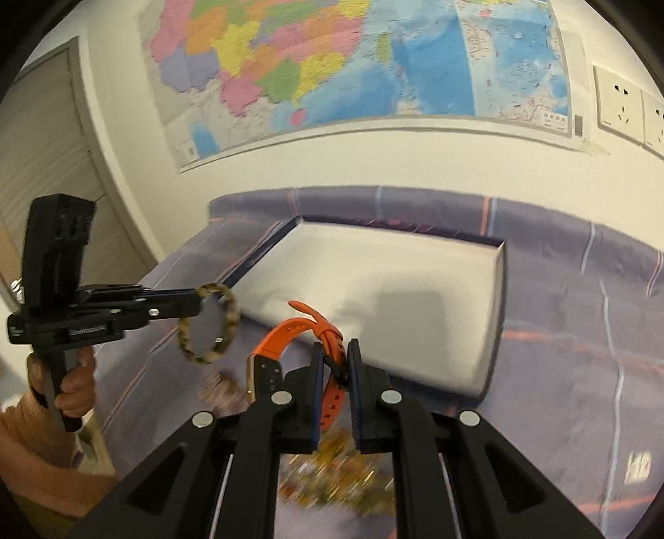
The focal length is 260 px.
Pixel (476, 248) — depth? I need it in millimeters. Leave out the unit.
261
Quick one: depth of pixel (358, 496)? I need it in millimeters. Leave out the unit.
125
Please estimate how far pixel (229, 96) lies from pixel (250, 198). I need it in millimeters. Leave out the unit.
238
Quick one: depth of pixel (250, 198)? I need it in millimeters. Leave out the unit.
519
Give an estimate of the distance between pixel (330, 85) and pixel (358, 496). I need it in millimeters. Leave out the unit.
466
